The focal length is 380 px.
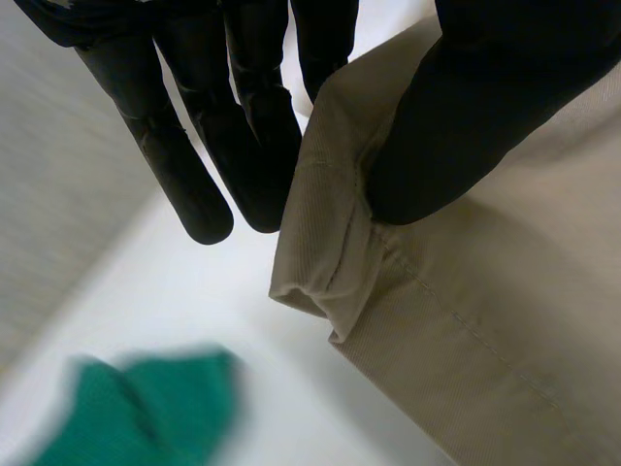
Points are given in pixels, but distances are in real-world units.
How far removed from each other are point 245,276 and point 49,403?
0.32 metres

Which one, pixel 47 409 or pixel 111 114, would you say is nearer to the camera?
pixel 47 409

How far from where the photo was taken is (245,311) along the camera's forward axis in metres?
0.31

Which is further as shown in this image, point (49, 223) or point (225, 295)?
point (49, 223)

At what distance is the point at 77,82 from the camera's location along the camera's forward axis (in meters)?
0.57

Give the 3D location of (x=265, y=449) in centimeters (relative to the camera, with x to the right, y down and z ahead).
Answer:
(-2.8, 13.1, 23.2)

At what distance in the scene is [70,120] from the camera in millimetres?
574

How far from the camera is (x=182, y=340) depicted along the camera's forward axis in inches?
13.25

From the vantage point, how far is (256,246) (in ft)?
1.17

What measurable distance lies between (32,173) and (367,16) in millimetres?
535

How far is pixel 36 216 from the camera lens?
1.885ft

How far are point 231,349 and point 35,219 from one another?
470 mm

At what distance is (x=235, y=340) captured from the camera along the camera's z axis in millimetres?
296

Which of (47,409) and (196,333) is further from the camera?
(47,409)

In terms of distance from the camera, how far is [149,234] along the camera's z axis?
1.716 feet

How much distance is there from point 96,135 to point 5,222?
183mm

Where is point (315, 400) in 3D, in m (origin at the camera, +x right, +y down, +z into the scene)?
(0.003, 0.101, 0.233)
